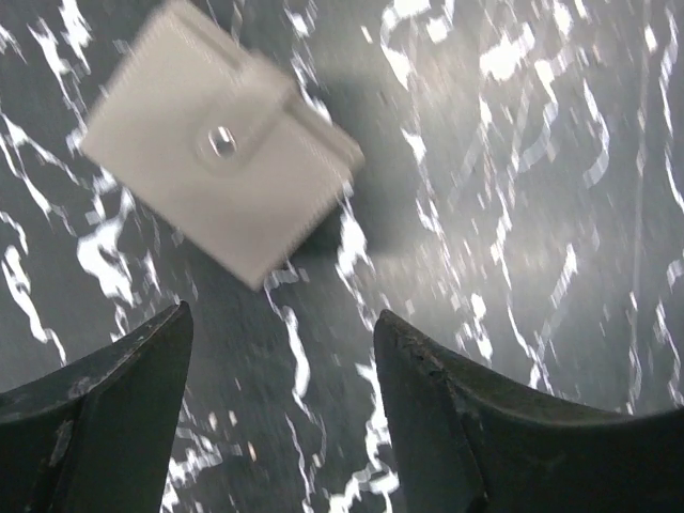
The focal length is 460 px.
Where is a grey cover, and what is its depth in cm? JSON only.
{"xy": [199, 100], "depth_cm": 19.2}
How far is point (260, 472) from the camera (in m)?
0.267
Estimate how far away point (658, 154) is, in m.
0.192
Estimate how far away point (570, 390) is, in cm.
22.9
